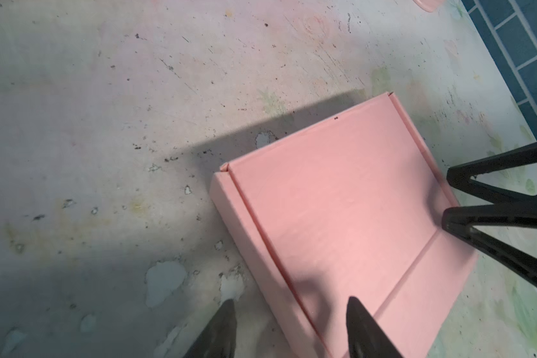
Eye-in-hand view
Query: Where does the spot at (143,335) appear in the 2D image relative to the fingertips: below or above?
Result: below
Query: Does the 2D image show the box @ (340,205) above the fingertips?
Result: yes
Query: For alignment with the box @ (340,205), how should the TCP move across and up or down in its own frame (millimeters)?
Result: 30 right; 21 up
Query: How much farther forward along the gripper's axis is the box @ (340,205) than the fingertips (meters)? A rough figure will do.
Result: 0.04
